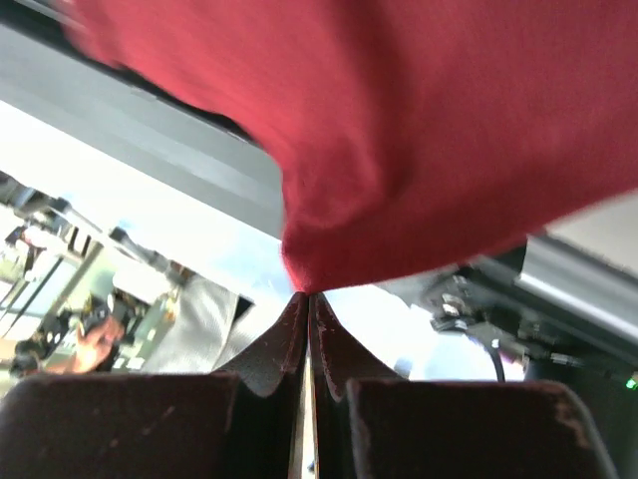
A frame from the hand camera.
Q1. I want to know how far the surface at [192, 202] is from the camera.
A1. The camera is 31.8 centimeters from the surface at [192, 202].

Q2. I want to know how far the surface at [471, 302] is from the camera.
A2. The camera is 23.2 centimeters from the surface at [471, 302].

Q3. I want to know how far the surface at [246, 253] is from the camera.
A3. The camera is 39.7 centimeters from the surface at [246, 253].

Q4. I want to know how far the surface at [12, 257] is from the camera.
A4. The camera is 281.1 centimeters from the surface at [12, 257].

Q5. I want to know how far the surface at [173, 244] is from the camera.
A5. The camera is 56.1 centimeters from the surface at [173, 244].

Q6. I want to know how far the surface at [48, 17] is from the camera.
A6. The camera is 17.4 centimeters from the surface at [48, 17].

